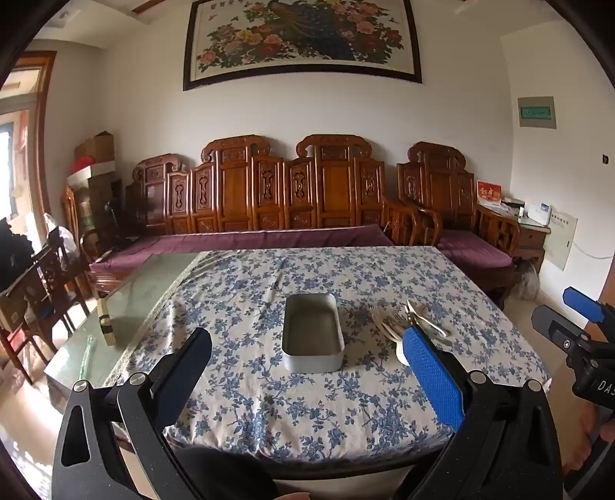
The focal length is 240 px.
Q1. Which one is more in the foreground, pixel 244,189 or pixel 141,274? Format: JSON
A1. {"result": "pixel 141,274"}

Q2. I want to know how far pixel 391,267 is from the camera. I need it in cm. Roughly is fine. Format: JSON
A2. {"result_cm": 83}

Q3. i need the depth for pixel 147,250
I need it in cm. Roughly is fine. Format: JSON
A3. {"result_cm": 133}

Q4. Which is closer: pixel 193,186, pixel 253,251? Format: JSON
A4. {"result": "pixel 253,251"}

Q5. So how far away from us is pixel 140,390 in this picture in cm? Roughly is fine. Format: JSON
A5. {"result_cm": 6}

